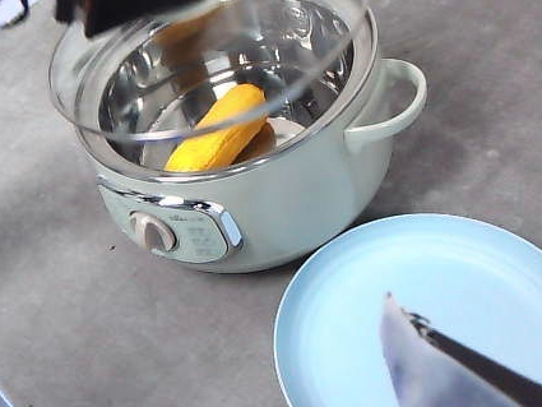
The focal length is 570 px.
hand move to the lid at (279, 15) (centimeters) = right by 8, then up by 5, then forward by 39
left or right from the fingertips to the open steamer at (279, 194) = right
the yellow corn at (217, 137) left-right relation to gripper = right
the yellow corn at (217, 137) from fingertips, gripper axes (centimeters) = right by 2, then down by 4, then forward by 33
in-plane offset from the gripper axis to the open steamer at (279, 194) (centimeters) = right by 6, then down by 6
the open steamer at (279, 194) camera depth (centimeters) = 38
